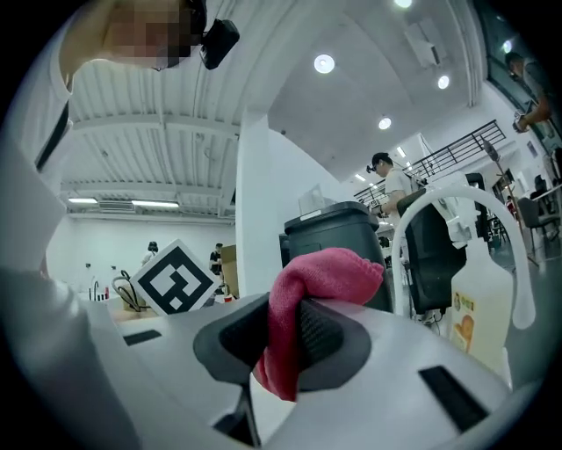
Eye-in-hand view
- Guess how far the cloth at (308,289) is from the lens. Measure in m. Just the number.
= 0.09
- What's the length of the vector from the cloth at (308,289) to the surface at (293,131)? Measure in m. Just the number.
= 4.73
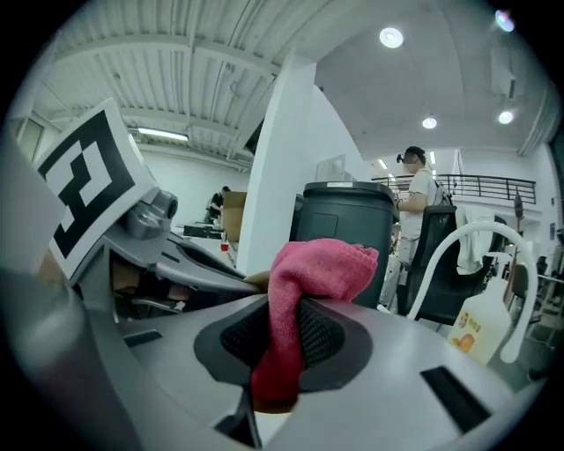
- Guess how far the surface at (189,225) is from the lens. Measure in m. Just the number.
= 1.49
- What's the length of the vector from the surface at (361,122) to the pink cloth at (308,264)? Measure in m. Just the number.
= 5.68
